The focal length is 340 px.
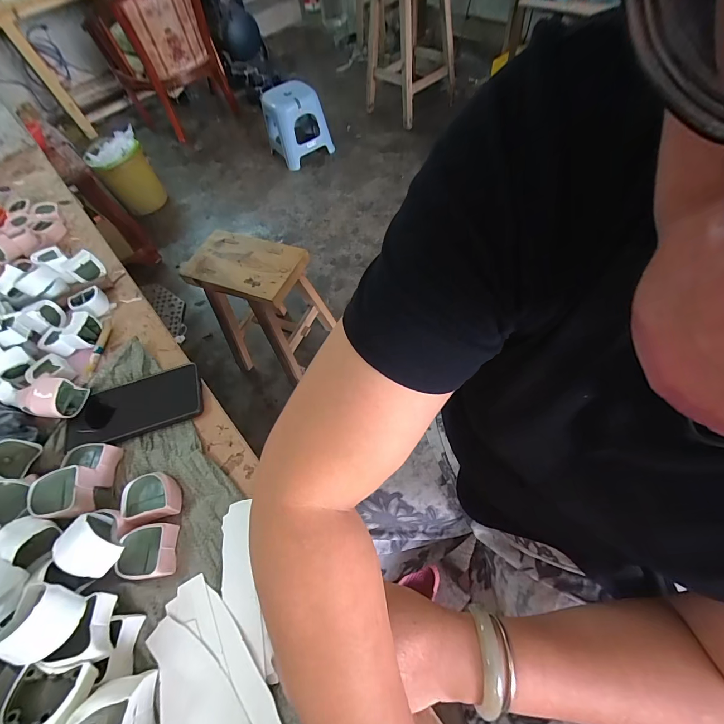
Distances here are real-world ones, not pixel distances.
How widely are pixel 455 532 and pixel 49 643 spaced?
445 mm

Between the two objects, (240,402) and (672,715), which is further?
(240,402)

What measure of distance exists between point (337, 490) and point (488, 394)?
5.08 inches

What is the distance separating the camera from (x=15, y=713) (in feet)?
0.786

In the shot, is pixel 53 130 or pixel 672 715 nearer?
pixel 672 715

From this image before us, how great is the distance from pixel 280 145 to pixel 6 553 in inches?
89.00

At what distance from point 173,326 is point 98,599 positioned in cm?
130.6

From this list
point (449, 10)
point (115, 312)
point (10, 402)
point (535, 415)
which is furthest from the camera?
point (449, 10)

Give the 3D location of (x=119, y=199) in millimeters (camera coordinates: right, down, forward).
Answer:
(-1321, -881, 1844)

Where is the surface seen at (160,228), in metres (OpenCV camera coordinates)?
(-1.030, -0.681, 1.736)

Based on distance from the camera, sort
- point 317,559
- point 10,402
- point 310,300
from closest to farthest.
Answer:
point 317,559, point 10,402, point 310,300

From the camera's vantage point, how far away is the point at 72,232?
656mm

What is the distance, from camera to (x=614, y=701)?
0.822 feet

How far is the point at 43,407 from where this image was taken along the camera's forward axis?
1.309 feet

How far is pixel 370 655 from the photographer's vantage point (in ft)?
0.653

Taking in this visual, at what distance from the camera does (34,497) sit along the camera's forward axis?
1.073ft

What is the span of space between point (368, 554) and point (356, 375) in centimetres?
12.1

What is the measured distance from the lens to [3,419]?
0.404 meters

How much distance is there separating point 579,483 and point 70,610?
1.339 ft

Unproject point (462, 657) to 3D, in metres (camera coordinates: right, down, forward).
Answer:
(0.076, 0.225, 0.258)

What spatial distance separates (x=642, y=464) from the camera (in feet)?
0.687

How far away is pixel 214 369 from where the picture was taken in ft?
4.282

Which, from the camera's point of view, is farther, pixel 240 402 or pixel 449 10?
pixel 449 10
